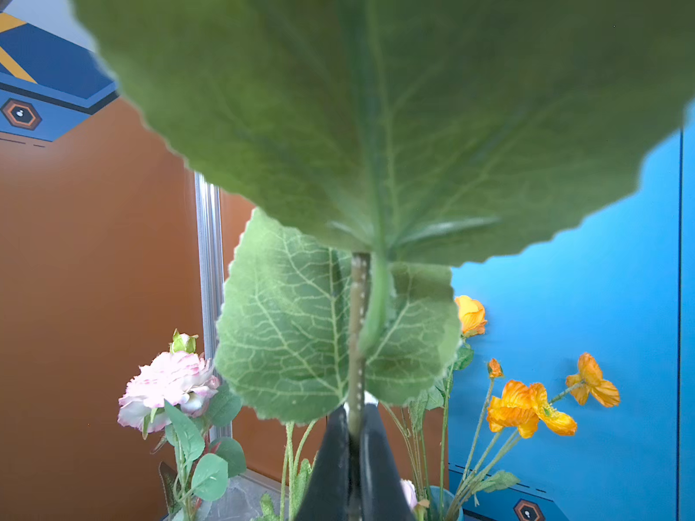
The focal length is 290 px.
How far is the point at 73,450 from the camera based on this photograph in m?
0.582

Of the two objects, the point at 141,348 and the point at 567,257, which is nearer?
the point at 567,257

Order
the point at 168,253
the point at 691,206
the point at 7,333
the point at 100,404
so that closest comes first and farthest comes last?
1. the point at 691,206
2. the point at 7,333
3. the point at 100,404
4. the point at 168,253

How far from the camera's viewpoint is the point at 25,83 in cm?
50.7

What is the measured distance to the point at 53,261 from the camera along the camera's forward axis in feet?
1.800

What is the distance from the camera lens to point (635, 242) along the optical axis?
0.418 metres

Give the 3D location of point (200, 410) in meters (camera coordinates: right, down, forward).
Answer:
(-0.136, 0.130, 0.280)

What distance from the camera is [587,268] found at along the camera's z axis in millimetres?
448

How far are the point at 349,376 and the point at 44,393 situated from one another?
736 mm

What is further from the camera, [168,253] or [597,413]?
[168,253]

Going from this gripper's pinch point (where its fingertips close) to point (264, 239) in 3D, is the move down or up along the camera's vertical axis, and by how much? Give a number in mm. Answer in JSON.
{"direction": "up", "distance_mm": 54}

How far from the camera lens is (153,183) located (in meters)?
0.696

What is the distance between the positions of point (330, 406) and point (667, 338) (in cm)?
57.2

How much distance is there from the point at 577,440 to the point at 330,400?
592 mm

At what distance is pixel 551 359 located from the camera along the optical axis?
18.94 inches

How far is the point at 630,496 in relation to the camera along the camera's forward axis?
448 mm

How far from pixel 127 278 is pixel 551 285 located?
0.834 m

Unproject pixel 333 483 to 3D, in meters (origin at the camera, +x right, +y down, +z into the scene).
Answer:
(-0.003, 0.045, 0.065)

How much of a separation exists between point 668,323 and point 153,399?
25.25 inches

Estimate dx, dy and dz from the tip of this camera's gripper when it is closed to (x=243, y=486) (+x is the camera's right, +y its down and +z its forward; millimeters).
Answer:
(-257, 476, 651)

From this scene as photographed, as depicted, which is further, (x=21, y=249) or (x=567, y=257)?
(x=21, y=249)

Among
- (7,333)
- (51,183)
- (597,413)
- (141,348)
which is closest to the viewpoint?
(597,413)

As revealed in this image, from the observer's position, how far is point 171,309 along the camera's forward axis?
2.427 ft

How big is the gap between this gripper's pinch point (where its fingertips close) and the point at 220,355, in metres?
0.045

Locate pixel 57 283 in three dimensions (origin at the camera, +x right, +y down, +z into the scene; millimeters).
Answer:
(-533, 39, 556)

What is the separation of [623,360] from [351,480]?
56.3cm

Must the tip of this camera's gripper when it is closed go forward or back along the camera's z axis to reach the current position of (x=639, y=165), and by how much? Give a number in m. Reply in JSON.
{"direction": "back", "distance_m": 0.047}
